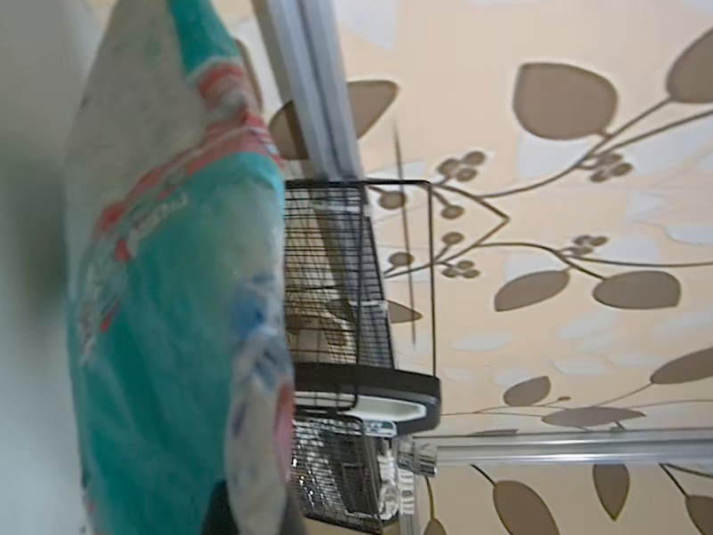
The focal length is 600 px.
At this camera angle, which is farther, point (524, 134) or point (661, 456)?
point (661, 456)

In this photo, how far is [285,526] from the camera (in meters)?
0.071

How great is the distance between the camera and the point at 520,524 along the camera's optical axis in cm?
99.4

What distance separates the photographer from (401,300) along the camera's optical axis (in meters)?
0.625

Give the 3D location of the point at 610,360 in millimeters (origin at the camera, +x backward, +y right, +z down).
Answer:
(-773, 285, 92)

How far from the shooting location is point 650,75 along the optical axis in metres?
0.390

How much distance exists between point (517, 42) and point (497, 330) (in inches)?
15.21

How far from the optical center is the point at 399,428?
0.422 meters

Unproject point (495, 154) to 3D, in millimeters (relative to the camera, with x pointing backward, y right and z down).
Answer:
(-442, 96, -79)

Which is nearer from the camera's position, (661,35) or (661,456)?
(661,35)

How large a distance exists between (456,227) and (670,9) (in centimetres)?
21.9

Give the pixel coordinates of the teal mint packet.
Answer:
[174, 236]

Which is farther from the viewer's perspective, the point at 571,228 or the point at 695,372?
the point at 695,372

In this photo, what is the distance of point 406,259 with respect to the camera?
1.835ft

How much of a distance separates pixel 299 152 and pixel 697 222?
332 millimetres

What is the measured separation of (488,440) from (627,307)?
0.417 metres

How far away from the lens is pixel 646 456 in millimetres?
1008

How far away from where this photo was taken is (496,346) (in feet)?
2.394
